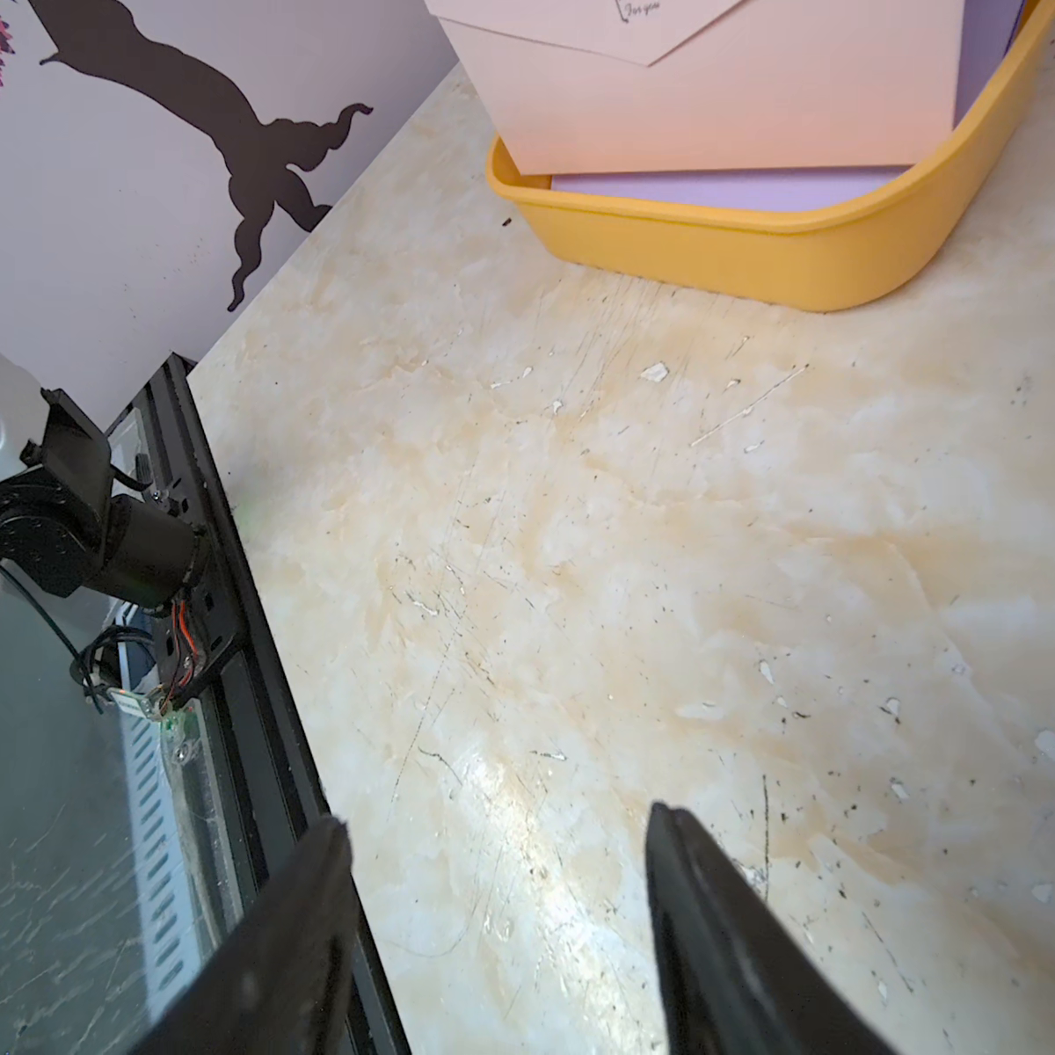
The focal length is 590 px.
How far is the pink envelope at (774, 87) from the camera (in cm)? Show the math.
Real size ≈ 21.7 cm
Edge pixels: (475, 87), (955, 87)
Apparent size = 955 - 475 = 480 px
Distance = focal length × real size / apparent size = 590 × 21.7 / 480 = 26.7 cm
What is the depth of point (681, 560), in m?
0.254
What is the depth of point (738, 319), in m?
0.290
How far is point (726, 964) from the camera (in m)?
0.069
